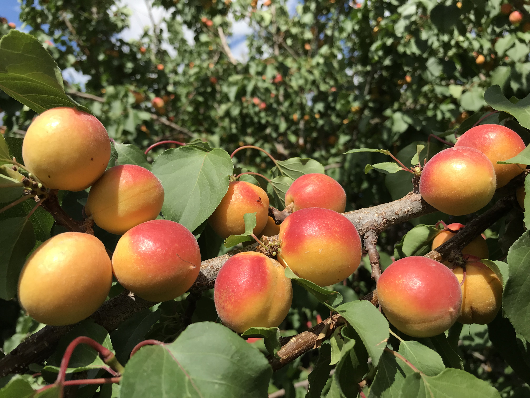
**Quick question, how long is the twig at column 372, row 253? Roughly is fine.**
3 centimetres.

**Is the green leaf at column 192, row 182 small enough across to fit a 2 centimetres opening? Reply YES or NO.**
NO.

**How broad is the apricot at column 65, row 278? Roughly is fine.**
4 centimetres.

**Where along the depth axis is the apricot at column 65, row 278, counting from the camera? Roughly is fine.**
16 centimetres.

